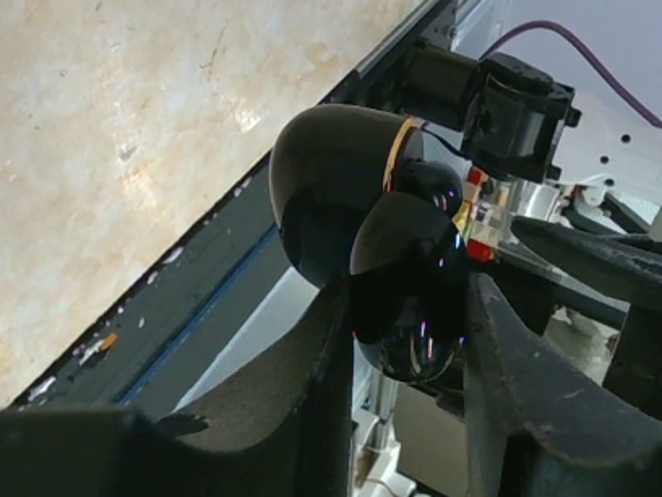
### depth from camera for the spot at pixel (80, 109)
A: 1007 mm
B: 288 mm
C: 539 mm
B

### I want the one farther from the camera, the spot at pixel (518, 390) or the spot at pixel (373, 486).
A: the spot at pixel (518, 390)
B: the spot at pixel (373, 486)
B

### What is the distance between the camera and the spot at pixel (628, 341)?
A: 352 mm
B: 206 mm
B

